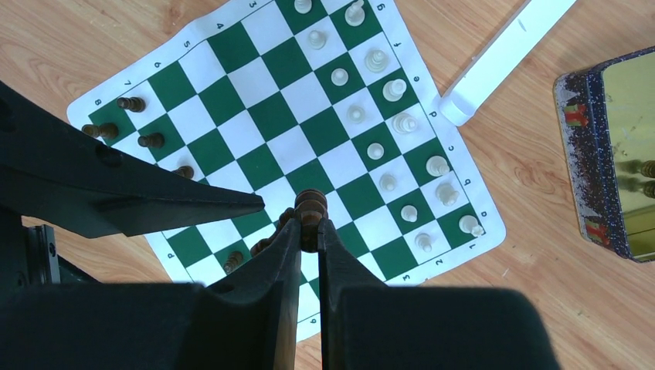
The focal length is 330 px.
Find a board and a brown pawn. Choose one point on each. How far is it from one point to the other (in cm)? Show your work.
Board: at (246, 104), depth ≈ 32.3 cm
Brown pawn: at (133, 104), depth ≈ 31.5 cm
Difference in the image plane ≈ 10.7 cm
Depth difference = 32.3 − 31.5 = 0.8 cm
Total distance = √(difference in the image plane² + depth difference²) = √(10.7² + 0.8²) = 10.7 cm
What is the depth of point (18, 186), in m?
0.080
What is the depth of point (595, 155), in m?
0.278
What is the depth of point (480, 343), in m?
0.030
